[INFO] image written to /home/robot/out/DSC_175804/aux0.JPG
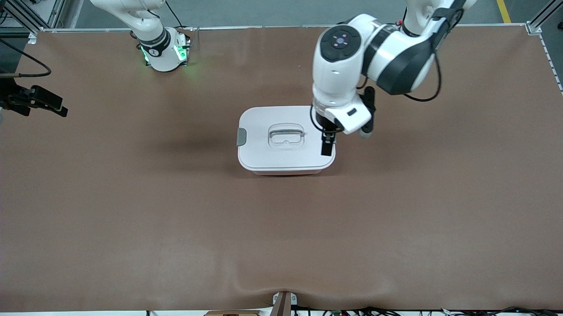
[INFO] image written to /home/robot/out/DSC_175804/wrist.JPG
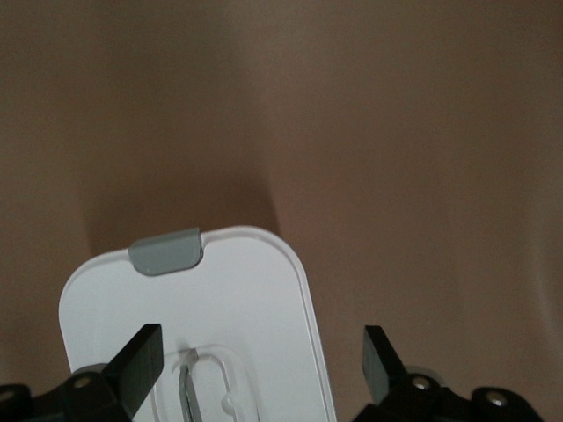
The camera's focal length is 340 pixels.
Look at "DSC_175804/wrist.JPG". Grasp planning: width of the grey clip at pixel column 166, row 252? 1.4 inches
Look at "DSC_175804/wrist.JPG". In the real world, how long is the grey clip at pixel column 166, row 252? 2.6 inches
